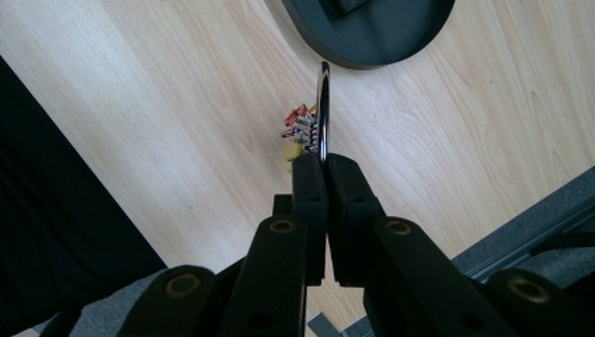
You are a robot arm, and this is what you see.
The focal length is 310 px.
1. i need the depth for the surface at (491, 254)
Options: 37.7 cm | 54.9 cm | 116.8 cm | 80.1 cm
116.8 cm
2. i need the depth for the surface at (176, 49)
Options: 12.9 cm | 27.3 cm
27.3 cm
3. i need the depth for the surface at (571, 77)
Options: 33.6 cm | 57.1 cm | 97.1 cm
33.6 cm
